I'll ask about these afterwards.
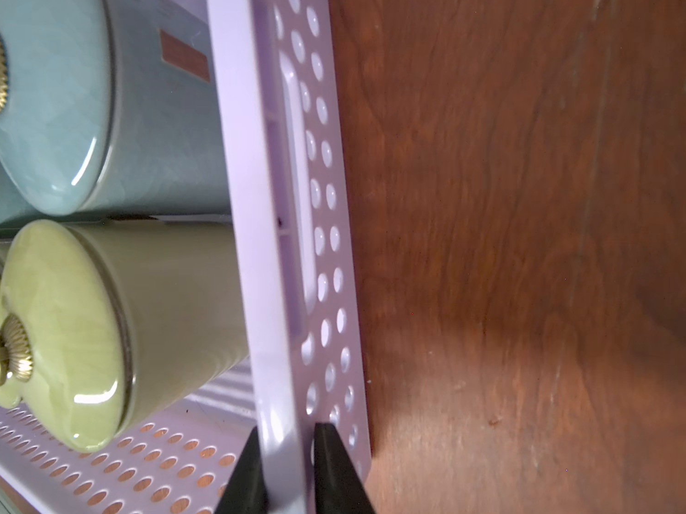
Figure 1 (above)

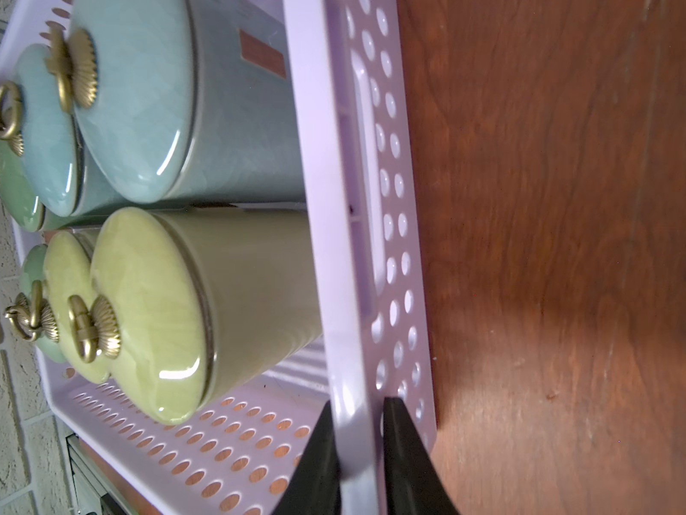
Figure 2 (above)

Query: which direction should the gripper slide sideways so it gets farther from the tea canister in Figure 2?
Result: right
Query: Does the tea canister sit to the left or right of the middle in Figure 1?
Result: left
